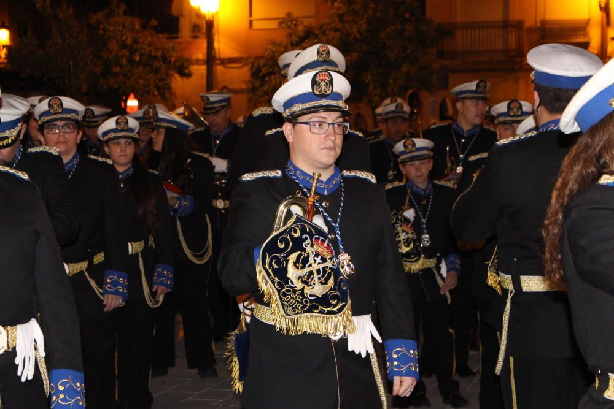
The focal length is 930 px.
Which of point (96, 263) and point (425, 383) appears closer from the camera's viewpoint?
point (96, 263)

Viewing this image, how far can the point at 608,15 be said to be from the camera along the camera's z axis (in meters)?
30.3

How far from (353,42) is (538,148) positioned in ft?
60.9

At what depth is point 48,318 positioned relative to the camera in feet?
13.7

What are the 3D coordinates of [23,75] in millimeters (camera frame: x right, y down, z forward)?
(-7072, -3233, 23125)

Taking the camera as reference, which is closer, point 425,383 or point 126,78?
point 425,383

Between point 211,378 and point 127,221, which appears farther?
point 211,378

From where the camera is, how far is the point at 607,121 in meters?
3.06

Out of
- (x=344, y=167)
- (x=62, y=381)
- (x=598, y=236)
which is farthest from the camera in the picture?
(x=344, y=167)

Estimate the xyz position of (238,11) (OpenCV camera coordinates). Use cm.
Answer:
(-233, -657, 3147)

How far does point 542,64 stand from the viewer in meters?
5.01

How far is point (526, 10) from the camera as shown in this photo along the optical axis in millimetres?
32281

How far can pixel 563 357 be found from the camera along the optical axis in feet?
16.3

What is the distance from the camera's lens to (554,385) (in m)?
4.95

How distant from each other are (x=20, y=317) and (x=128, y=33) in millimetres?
20875

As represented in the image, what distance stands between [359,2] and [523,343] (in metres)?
18.8

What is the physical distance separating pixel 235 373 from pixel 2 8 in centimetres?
3109

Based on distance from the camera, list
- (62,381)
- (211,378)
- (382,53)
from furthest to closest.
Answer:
(382,53), (211,378), (62,381)

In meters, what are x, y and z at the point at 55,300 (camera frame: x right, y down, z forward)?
(-1.14, 0.43, 4.20)

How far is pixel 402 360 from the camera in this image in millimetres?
4523

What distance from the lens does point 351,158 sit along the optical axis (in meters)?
6.39

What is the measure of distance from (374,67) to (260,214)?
18936mm

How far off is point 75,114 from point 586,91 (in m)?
5.12
